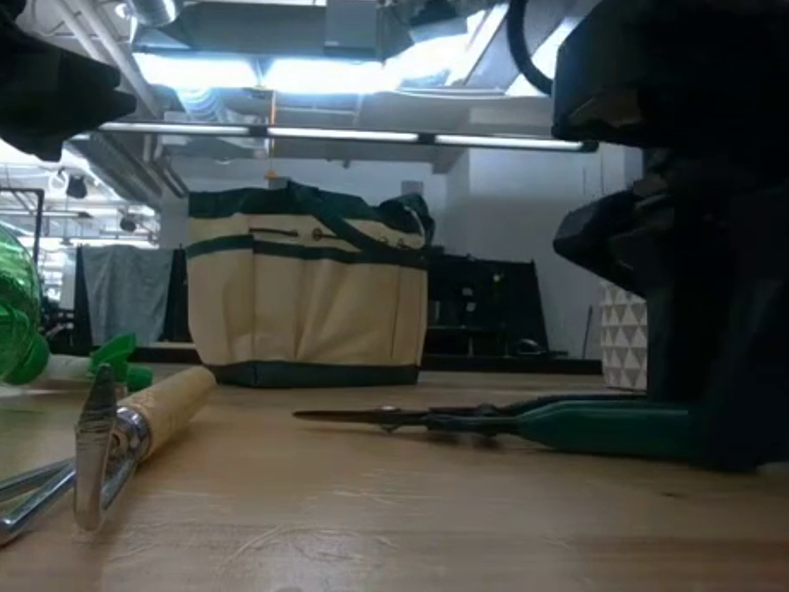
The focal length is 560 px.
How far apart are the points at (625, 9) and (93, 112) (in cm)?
34.1
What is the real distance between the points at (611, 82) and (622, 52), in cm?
0.9
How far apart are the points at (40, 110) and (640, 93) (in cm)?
37.8
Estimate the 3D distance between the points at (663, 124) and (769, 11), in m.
0.046
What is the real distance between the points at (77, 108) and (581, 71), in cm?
33.8
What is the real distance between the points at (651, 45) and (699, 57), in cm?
1.3
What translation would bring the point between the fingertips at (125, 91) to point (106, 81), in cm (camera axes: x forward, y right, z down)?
-2.4, -0.4, 0.2
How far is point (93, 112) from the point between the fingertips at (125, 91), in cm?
3.5
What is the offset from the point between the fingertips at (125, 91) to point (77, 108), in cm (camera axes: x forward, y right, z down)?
1.8, -4.0, 0.6
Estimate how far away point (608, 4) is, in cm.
16.7
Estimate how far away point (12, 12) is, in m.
0.396
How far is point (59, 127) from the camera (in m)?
0.394
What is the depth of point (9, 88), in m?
0.332
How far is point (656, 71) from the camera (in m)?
0.157
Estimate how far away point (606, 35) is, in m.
0.166
